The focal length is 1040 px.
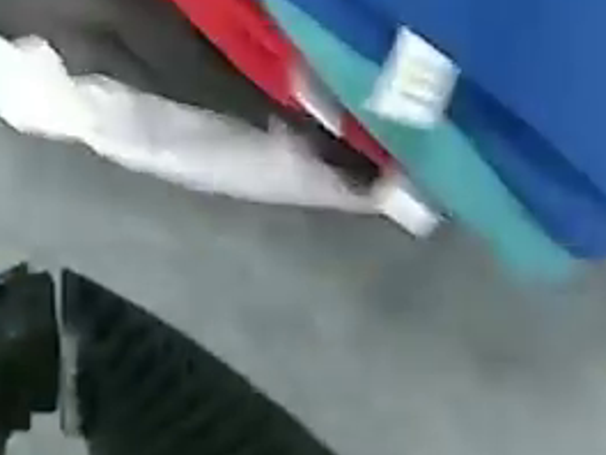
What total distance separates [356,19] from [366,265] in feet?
0.43

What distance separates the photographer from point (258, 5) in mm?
221

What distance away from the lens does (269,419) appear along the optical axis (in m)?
0.11

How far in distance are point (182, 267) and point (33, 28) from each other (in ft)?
0.32

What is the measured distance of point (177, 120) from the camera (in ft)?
0.87

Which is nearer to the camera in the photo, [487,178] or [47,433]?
[487,178]

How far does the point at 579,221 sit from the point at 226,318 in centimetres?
11.5

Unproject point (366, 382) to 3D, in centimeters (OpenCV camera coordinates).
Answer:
(1.9, 4.7, 33.0)

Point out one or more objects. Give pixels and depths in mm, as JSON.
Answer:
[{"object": "dark grey shirt", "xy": [60, 12], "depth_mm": 223}, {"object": "teal shirt", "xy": [453, 175], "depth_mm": 231}, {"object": "white shirt", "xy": [164, 141], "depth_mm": 267}]

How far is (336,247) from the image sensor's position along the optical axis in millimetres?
323

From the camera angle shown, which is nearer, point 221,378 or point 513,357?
point 221,378

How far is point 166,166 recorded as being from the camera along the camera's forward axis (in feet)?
0.90

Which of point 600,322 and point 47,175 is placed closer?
point 47,175

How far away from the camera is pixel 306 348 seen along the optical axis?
0.32m

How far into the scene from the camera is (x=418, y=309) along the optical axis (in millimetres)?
337

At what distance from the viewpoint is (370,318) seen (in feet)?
1.08

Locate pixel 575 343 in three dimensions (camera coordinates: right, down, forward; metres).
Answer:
(0.087, 0.037, 0.364)

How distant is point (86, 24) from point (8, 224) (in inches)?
2.97
